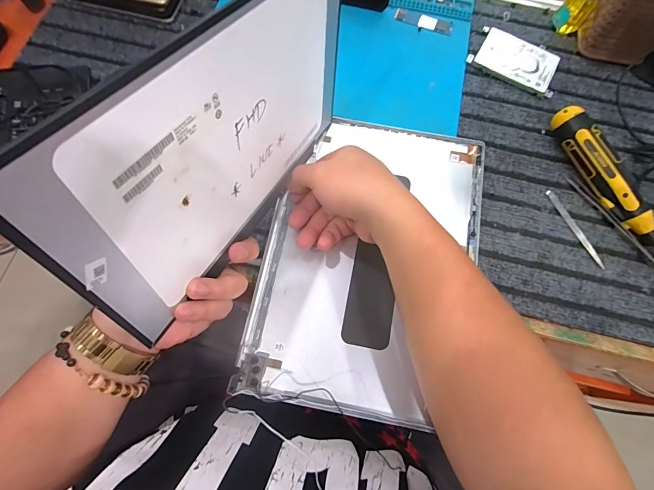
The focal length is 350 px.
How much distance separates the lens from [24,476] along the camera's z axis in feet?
0.851

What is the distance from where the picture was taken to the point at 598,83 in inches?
17.80

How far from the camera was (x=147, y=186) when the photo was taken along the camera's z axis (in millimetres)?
194

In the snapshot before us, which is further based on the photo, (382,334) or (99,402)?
(382,334)

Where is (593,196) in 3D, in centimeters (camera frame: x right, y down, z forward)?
(30.2, -5.5, 39.5)

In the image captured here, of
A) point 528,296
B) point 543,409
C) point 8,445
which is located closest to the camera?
point 543,409

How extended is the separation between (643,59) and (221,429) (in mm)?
670

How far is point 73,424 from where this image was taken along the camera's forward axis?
266mm

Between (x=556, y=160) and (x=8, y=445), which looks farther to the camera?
(x=556, y=160)

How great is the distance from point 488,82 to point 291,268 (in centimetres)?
34.8

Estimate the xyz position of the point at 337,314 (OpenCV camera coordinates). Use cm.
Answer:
(1.1, 7.2, 35.8)

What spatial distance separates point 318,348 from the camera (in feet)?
1.144

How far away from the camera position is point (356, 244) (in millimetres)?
382

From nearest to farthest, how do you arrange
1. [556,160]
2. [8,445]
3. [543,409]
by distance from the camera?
[543,409]
[8,445]
[556,160]

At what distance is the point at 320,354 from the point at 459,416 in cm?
14.5

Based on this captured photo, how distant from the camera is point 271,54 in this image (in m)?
0.245

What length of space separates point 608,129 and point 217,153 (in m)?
0.470

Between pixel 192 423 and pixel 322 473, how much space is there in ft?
0.442

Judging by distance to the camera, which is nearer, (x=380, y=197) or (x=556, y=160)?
(x=380, y=197)

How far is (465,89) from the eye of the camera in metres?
0.442

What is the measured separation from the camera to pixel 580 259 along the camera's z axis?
376 millimetres

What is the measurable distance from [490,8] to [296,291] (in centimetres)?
46.6

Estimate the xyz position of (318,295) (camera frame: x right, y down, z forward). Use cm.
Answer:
(-1.0, 5.3, 36.4)
